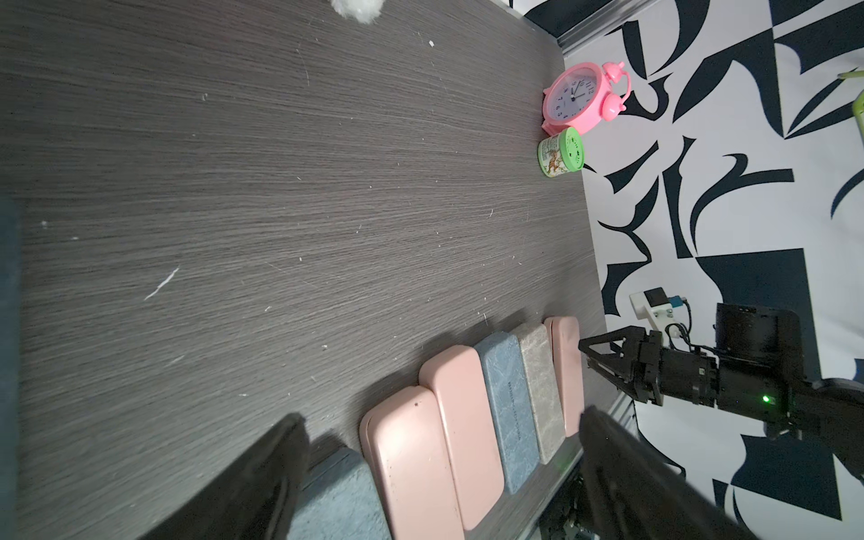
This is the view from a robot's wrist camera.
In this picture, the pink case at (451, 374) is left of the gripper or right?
right
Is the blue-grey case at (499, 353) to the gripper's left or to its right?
Right, judging by the image.
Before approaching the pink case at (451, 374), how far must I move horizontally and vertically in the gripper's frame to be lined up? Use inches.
To line the gripper up with the pink case at (451, 374) in its own frame, it should move 0.5in to the right and 5.7in down.
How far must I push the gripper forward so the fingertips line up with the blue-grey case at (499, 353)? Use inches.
Still 8.1in.
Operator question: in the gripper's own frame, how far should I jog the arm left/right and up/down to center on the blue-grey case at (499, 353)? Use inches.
Move the gripper 2.8in to the right and 6.4in down.
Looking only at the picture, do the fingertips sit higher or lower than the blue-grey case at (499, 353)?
The fingertips are lower in the picture.
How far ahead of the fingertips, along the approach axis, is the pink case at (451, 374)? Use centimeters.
That'd be 16.0cm.
